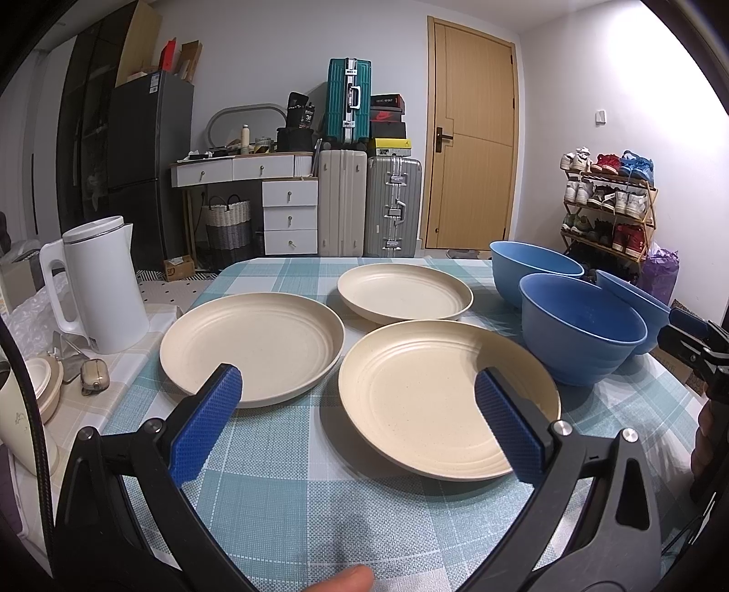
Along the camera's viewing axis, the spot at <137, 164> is 1494 mm out.
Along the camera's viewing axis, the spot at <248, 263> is 645 mm out.
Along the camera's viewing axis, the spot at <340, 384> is 244 mm out.
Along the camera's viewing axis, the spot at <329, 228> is 2151 mm out.
